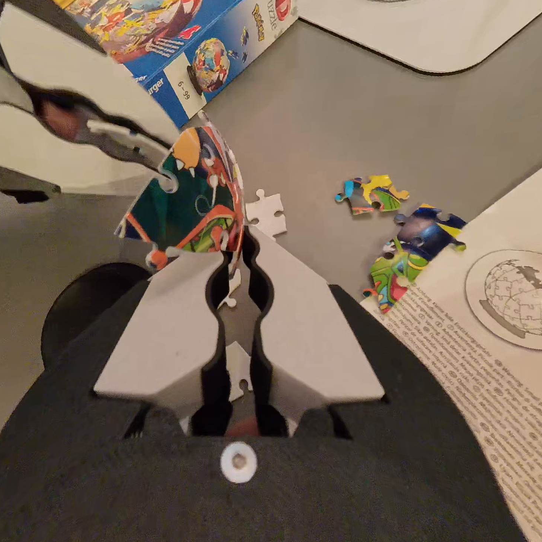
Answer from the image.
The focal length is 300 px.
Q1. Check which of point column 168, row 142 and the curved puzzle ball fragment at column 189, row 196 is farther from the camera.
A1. point column 168, row 142

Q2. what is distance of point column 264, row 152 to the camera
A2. 224 mm

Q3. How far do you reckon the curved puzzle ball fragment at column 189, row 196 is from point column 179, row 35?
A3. 210 mm

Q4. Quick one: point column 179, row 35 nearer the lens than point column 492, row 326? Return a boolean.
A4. false

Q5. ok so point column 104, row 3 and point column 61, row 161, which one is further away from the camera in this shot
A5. point column 104, row 3

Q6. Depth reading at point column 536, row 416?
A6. 147 mm

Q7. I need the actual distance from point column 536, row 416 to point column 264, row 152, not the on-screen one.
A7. 207 mm

